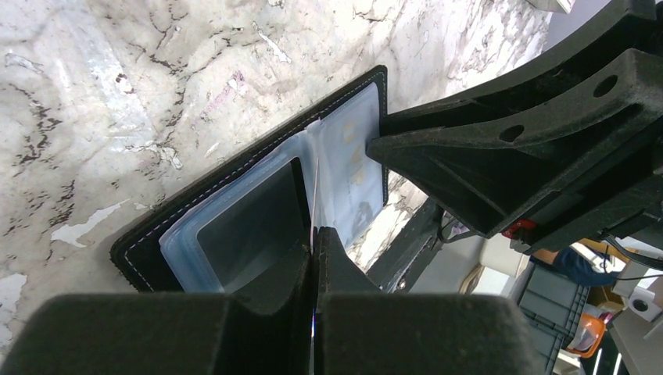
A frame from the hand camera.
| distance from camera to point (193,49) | 0.10 m |
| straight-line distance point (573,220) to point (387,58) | 0.12 m |
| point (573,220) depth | 0.14 m |
